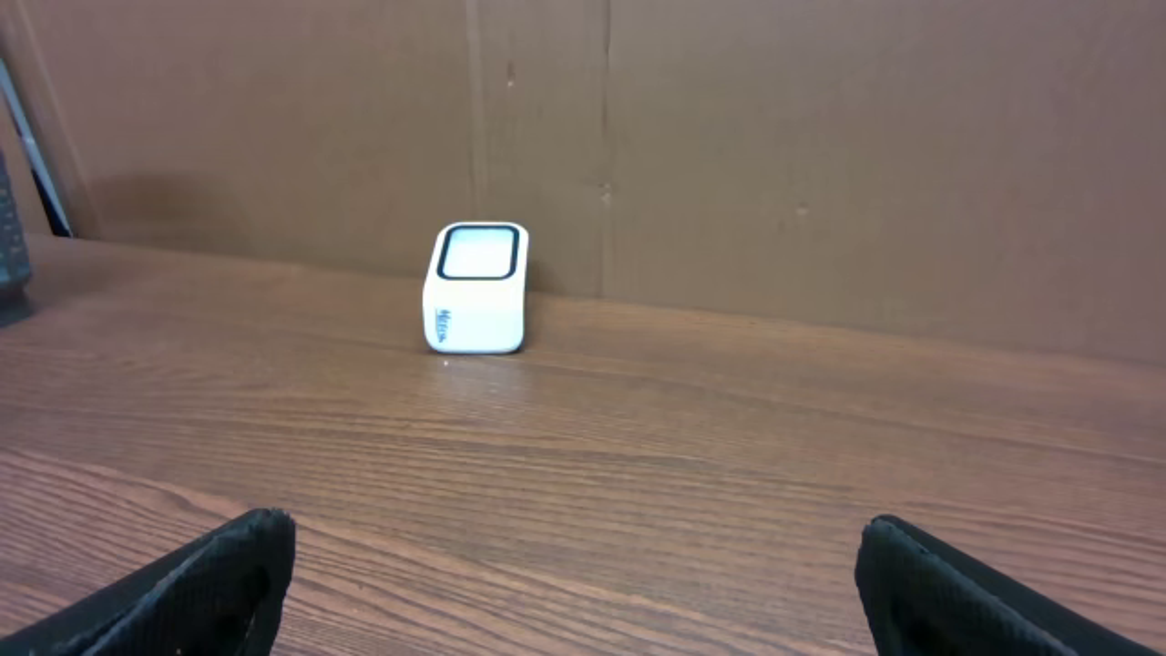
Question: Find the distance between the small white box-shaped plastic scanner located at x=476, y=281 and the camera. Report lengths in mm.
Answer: 524 millimetres.

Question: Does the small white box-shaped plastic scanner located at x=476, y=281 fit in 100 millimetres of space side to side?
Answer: Yes.

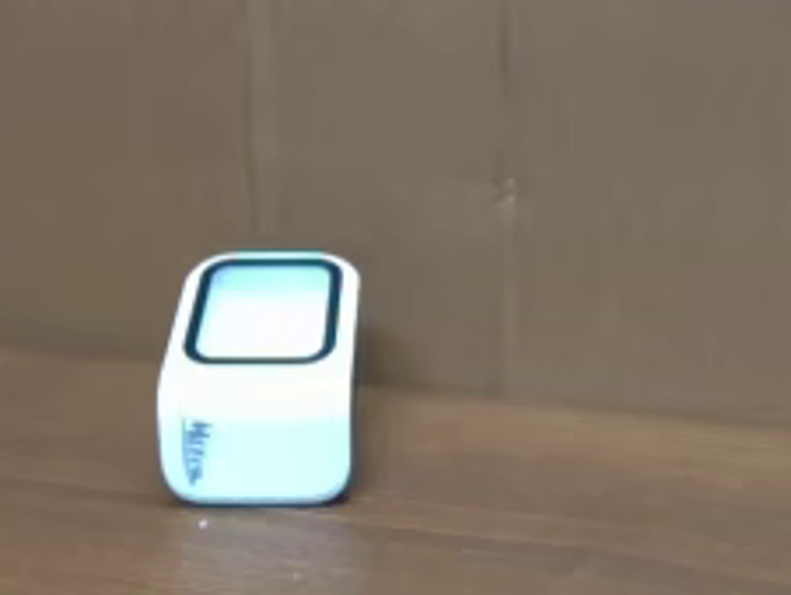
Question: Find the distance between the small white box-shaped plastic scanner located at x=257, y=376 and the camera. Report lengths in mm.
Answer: 522 millimetres.

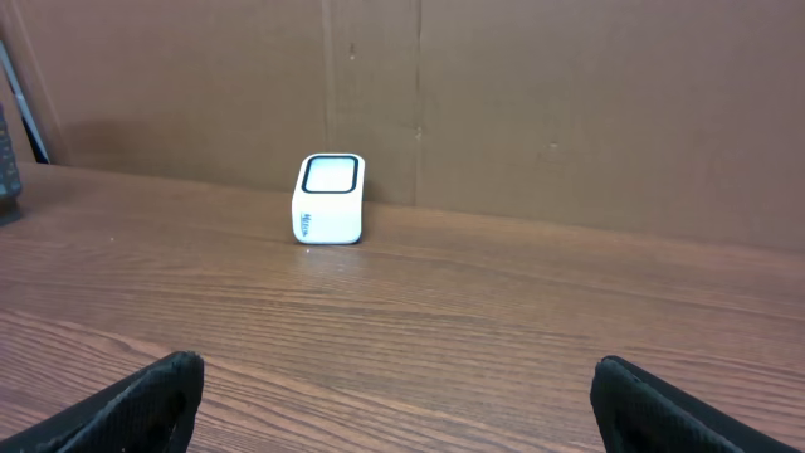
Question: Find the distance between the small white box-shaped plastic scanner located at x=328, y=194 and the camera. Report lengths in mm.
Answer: 524 millimetres.

